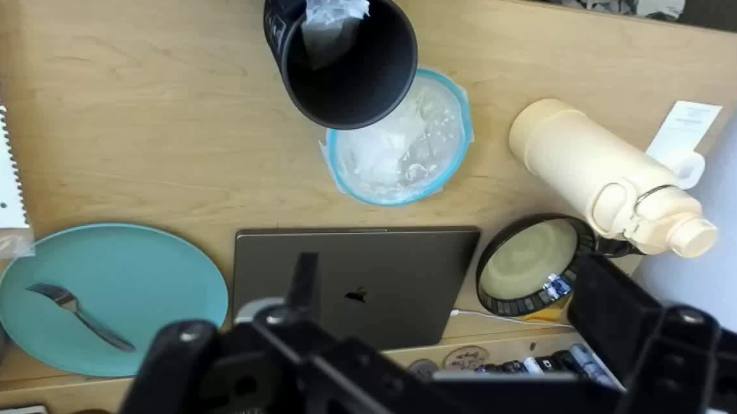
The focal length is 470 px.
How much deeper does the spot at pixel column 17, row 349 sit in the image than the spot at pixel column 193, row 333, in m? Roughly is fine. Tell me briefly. Close to 0.50 metres.
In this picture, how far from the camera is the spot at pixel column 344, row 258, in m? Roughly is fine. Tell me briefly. 0.67 metres, roughly.
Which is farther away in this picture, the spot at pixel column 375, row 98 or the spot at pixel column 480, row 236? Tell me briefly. The spot at pixel column 480, row 236.
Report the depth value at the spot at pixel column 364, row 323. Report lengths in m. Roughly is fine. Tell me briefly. 0.75 metres or so.
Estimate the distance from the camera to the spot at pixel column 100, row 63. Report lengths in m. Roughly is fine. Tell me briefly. Somewhere near 0.46 metres.
